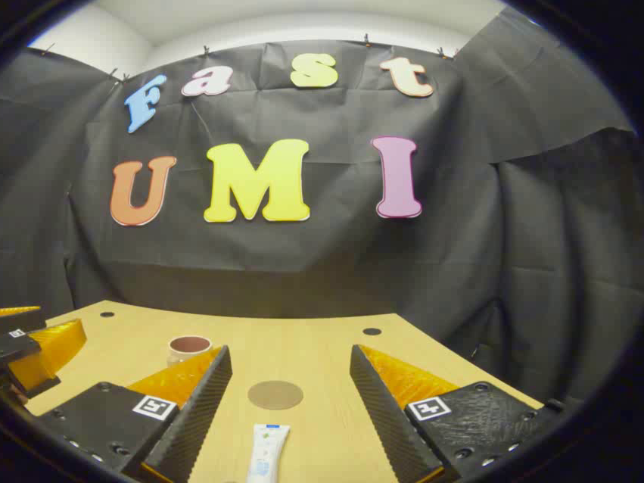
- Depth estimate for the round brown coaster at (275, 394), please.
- 31.5 centimetres, roughly.
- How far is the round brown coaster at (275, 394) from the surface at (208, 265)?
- 52.5 centimetres
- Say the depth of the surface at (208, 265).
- 70.5 centimetres or so.
